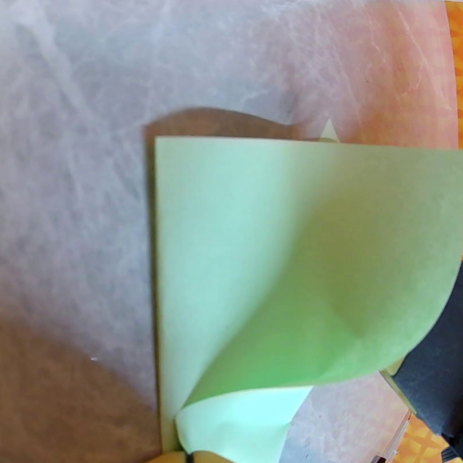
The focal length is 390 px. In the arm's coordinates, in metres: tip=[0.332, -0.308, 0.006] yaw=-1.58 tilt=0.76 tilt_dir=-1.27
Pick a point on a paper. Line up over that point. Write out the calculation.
Paper: at (307, 262)
Going straight down, the gripper lands at: (155, 446)
Offset right in the image ≈ 0.034 m
Offset up in the image ≈ 0.046 m
Image right, in the arm's axes = (cos(yaw), sin(yaw)) = (cos(-1.58), sin(-1.58)) = (-0.009, -1.000)
Image up, in the arm's axes = (-sin(yaw), cos(yaw)) = (1.000, -0.009)
Move = offset right * image right + offset up * image up = 0.034 * (-0.009, -1.000) + 0.046 * (1.000, -0.009) = (0.046, -0.034) m
New position = tip + move = (0.332, -0.308) + (0.046, -0.034) = (0.378, -0.342) m
Length of the move = sqrt(0.046^2 + (-0.034)^2) = 0.057 m
Lined up to begin with (within 0.02 m)? 0.057 >= 0.02, so no
